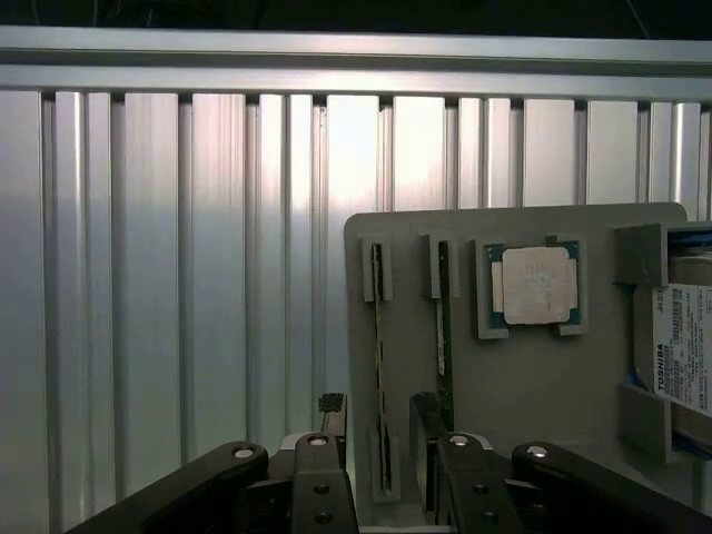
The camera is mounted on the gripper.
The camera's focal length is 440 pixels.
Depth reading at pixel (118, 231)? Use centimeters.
26.0 cm.

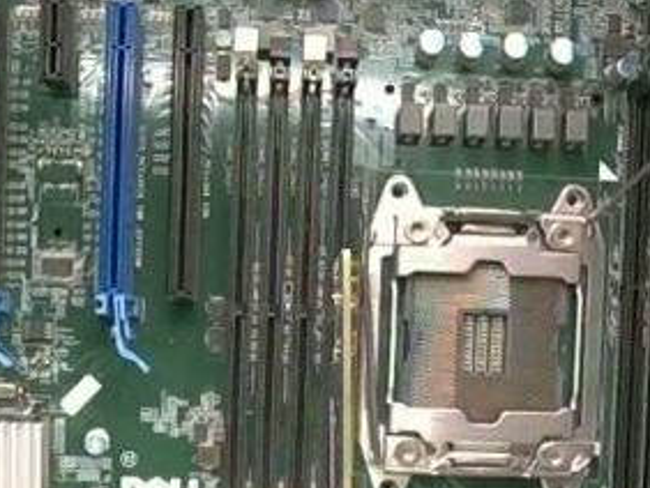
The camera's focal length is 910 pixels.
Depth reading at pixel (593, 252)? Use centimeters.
29.3 cm.

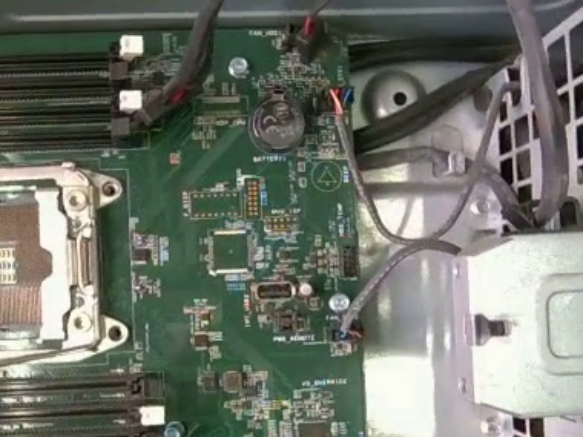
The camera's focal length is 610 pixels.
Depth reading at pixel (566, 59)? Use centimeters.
21.8 cm.

